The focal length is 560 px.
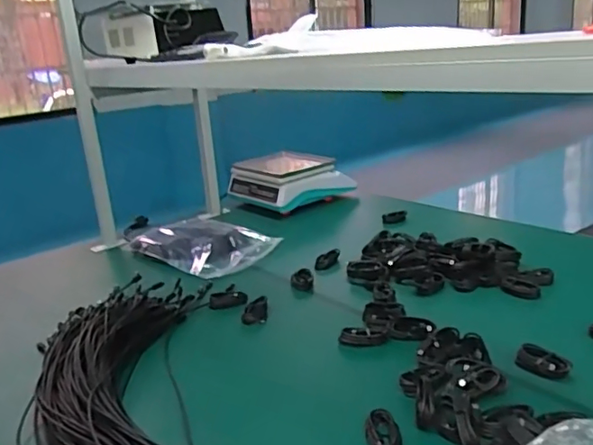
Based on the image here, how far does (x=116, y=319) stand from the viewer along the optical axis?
93.5cm

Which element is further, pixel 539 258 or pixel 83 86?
pixel 83 86

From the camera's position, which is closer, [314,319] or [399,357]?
[399,357]

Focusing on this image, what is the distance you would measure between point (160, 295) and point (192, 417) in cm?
34.4

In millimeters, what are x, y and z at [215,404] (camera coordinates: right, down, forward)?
(-115, 259, 795)

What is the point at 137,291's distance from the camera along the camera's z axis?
3.504 ft

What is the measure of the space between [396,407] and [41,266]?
0.881 metres

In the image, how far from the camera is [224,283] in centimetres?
116.1

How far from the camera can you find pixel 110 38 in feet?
4.037

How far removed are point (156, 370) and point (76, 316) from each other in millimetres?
230

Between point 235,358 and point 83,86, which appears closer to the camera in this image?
point 235,358

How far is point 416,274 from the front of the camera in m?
1.087

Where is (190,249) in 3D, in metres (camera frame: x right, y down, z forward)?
(-0.243, 0.061, 1.277)

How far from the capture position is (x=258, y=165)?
1709 mm

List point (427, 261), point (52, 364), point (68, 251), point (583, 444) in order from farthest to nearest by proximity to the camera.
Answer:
point (68, 251) > point (427, 261) > point (52, 364) > point (583, 444)

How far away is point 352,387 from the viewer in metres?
0.812

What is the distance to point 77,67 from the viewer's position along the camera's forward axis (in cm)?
130.7

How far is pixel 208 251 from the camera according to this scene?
4.189 feet

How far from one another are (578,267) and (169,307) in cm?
75.9

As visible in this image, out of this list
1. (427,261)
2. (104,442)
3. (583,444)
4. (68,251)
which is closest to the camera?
(583,444)

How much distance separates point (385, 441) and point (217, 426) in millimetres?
229

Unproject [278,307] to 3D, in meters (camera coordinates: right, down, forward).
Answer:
(-0.033, 0.161, 1.054)

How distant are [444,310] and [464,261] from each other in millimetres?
139
